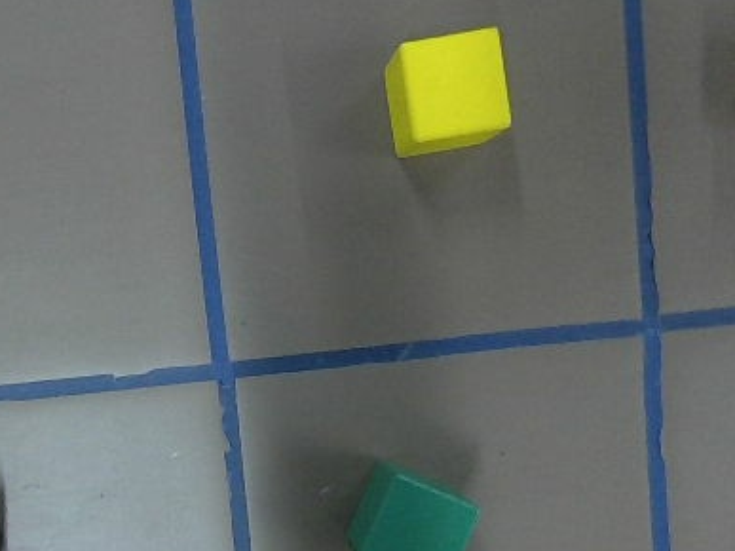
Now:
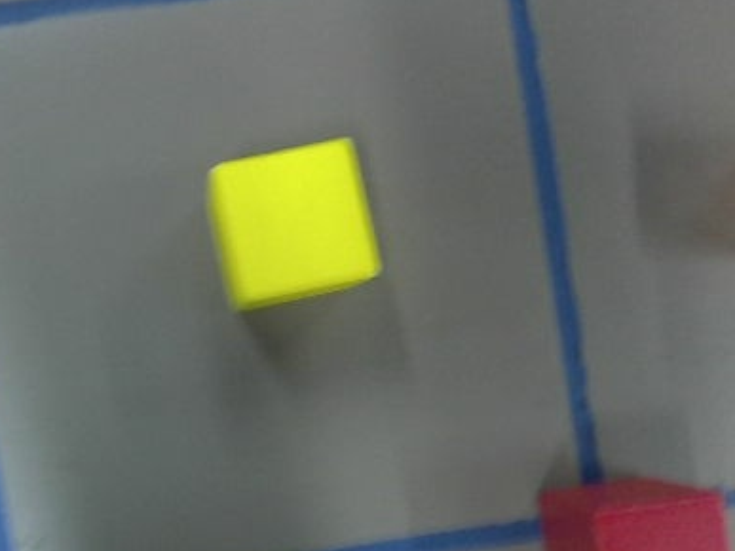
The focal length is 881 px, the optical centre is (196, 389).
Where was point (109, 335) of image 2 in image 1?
[302, 172]
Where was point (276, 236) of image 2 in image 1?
[440, 96]
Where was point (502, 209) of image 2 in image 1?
[600, 89]
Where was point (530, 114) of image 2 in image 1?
[627, 17]
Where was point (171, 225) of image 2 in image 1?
[352, 91]
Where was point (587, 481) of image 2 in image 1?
[646, 298]
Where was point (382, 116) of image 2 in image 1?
[515, 14]
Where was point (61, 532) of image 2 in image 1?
[259, 315]
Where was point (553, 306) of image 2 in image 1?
[633, 164]
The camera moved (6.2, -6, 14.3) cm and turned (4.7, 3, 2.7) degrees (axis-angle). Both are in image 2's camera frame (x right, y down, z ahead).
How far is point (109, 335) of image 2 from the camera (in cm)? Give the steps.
Same point in image 1: (302, 172)
Lens distortion: small
Corrected for the turn = (302, 172) rotated by (-4.7, -3, -2.7) degrees = (246, 245)
Parallax in x = 246 - 109 = 137 px
Pixels from centre = 246 - 196 = 50 px
Depth = (focal length * move right - pixels from centre * move ahead) / parallax = (881 * 6.2 - 50 * 14.3) / 137 = (5462.2 - 715) / 137 = 4747.2 / 137 = 34.7 cm
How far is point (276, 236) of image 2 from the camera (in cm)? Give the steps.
Same point in image 1: (440, 96)
Lens distortion: small
Corrected for the turn = (440, 96) rotated by (-4.7, -3, -2.7) degrees = (374, 168)
Parallax in x = 374 - 276 = 98 px
Pixels from centre = 374 - 196 = 178 px
Depth = (focal length * move right - pixels from centre * move ahead) / parallax = (881 * 6.2 - 178 * 14.3) / 98 = (5462.2 - 2545.4) / 98 = 2916.8 / 98 = 29.8 cm
